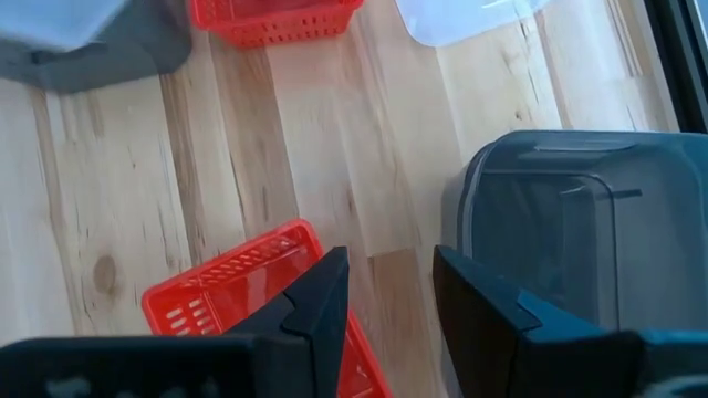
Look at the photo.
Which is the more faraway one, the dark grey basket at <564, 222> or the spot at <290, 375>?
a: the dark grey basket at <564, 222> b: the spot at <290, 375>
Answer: a
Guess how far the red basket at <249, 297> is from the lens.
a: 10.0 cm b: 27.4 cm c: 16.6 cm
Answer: b
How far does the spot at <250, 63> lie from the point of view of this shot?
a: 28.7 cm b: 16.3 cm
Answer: a
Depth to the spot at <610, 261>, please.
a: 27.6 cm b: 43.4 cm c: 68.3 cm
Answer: a
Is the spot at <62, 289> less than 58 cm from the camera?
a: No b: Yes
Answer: b
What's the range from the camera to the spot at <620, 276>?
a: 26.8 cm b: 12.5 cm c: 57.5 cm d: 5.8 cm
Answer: a
